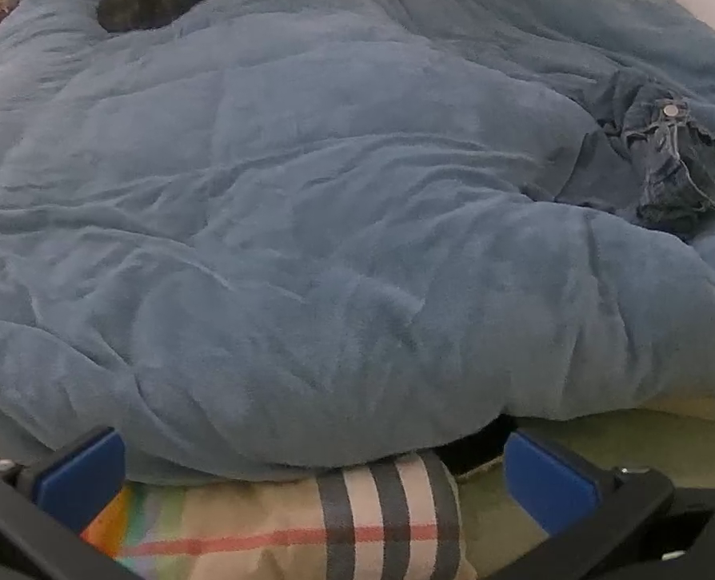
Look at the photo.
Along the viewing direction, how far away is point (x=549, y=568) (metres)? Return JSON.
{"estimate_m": 0.06}
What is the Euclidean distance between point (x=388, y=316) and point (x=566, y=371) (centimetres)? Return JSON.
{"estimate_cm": 10}
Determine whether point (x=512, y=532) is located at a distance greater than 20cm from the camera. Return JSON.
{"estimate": true}
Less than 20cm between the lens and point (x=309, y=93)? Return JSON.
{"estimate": false}
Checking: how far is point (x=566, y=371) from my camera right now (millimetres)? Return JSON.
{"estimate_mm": 304}
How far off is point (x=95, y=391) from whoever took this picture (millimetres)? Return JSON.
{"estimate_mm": 302}
